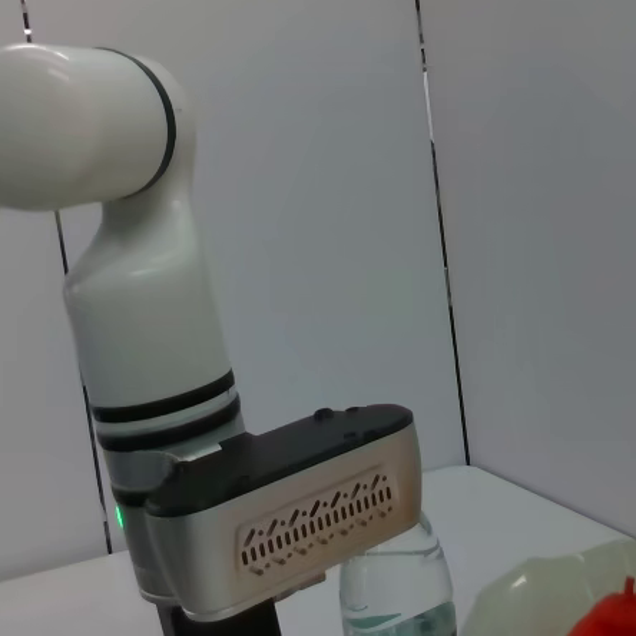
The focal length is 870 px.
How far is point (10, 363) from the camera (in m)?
0.826
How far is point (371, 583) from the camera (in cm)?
44.2
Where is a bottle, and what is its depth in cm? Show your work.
Location: (397, 600)
Edges: (340, 575), (449, 575)
Span in the image = 449 - 340 = 109 px
Physical span: about 5.7 cm
Distance from the camera = focal length * physical span / span in the image = 870 * 5.7 / 109 = 45.5 cm
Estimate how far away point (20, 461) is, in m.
0.834
